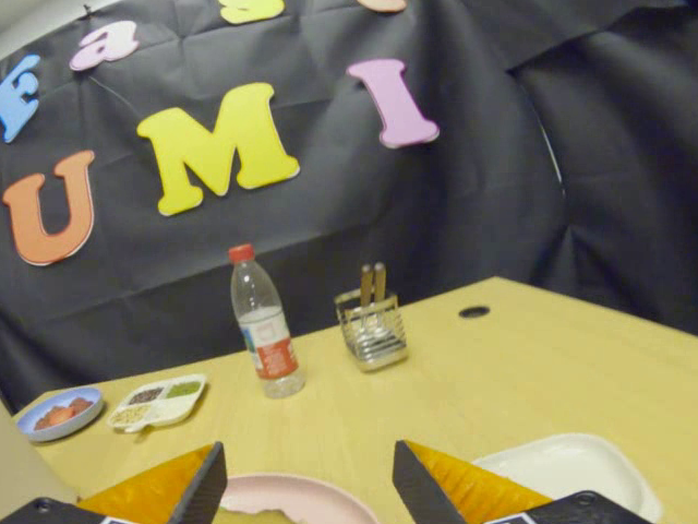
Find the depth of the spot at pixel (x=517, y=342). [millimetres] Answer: About 435 mm.
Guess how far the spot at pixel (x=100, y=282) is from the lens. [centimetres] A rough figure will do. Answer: Roughly 71 cm.
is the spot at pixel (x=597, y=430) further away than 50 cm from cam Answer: Nope
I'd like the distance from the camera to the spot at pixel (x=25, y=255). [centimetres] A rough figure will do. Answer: Approximately 64 cm.
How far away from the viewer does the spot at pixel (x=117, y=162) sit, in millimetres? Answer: Approximately 716 mm.
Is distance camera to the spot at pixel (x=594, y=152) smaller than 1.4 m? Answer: Yep
